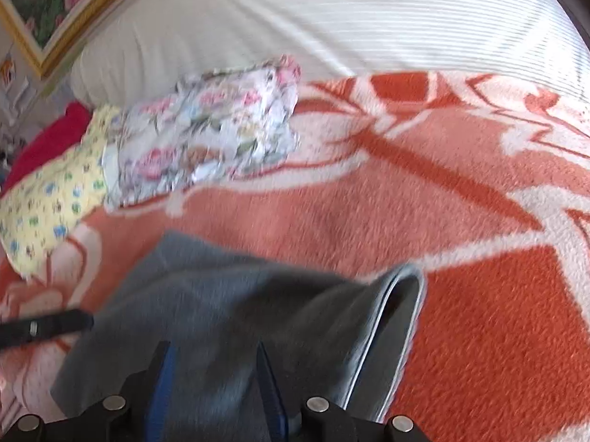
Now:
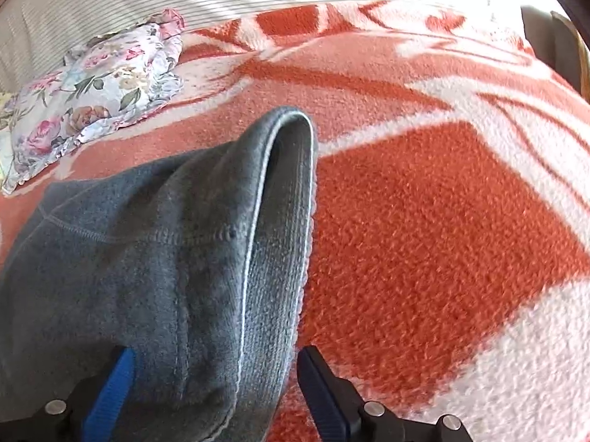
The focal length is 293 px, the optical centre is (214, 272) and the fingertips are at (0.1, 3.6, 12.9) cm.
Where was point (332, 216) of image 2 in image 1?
[426, 340]
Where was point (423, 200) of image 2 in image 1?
[497, 336]
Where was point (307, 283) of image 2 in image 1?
[393, 396]
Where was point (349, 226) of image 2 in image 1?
[436, 353]
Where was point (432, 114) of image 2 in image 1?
[525, 235]
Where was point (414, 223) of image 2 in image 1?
[485, 358]
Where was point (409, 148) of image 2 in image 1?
[499, 275]
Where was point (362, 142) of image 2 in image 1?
[462, 261]
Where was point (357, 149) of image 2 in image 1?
[456, 270]
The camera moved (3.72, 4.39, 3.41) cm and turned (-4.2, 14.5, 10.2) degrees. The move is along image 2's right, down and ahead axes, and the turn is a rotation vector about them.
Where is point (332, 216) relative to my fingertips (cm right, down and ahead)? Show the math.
Same point in image 1: (426, 340)
Lens distortion: too large to triangulate
Estimated depth ≈ 16.0 cm
Right of the camera ≈ 6.9 cm
Down from the camera ≈ -3.3 cm
From the fingertips = (right, down, depth) − fingertips = (6.9, -3.3, 16.0) − (0.1, 3.6, 12.9) = (6.8, -6.9, 3.1) cm
Is that point where the fingertips would close? no
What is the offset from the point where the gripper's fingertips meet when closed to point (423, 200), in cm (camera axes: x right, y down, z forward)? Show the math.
Same point in image 1: (497, 336)
Lens distortion: too large to triangulate
Estimated depth ≈ 13.7 cm
Right of the camera ≈ 12.4 cm
Down from the camera ≈ -4.3 cm
From the fingertips = (right, down, depth) − fingertips = (12.4, -4.3, 13.7) − (0.1, 3.6, 12.9) = (12.3, -7.9, 0.8) cm
Is that point where the fingertips would close? no
